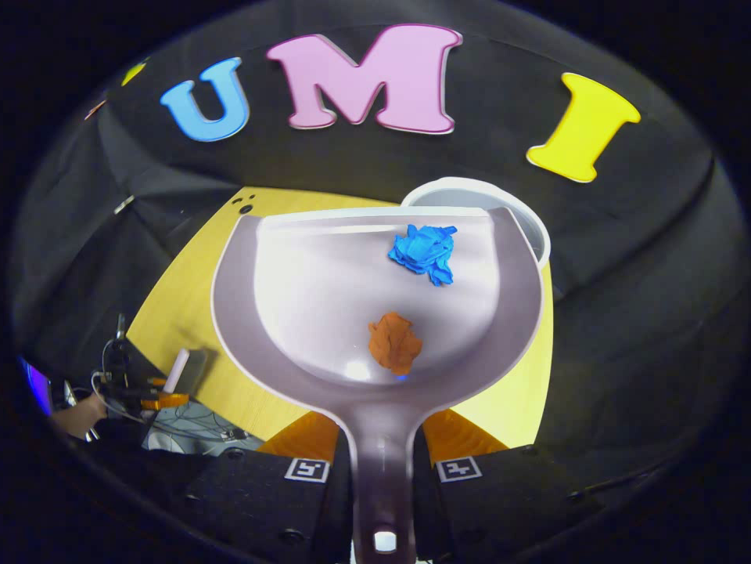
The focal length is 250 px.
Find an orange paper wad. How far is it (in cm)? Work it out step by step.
Pixel: (393, 342)
Opposite edges: (368, 327), (417, 356)
Apparent size = sqrt((417 - 368)^2 + (356 - 327)^2) = 57 px
True size ≈ 3.6 cm
Distance = focal length * true size / apparent size = 250 * 3.6 / 57 = 15.8 cm
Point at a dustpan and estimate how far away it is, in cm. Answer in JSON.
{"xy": [379, 313], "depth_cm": 15.5}
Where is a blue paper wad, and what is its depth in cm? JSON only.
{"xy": [425, 252], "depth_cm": 16.0}
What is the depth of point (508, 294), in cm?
14.4
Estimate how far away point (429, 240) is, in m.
0.163
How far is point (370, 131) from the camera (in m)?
0.418
